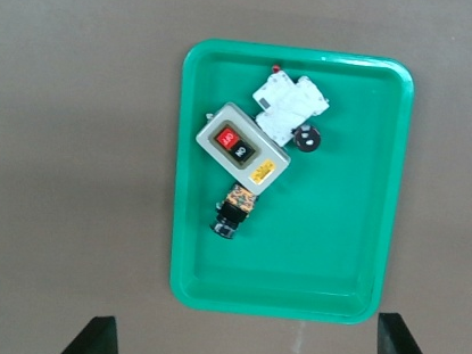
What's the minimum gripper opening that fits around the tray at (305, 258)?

263 millimeters

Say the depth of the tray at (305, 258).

About 571 millimeters from the camera.

